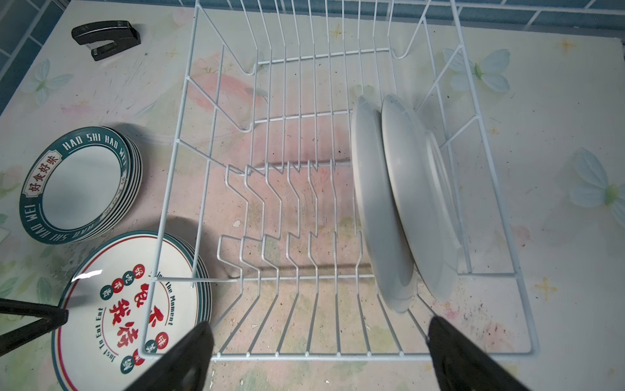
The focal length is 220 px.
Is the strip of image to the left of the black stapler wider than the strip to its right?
no
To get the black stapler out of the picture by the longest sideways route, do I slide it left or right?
right
